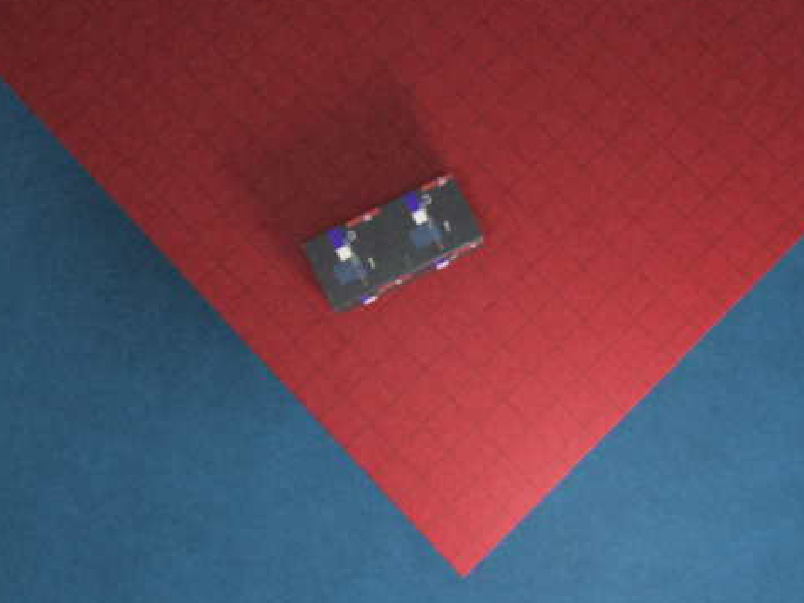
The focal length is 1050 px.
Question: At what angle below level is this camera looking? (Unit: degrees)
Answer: about 81°

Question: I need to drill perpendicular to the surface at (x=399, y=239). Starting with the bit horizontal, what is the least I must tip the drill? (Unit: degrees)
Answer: about 90°

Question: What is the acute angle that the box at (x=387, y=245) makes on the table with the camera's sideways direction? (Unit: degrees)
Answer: about 25°

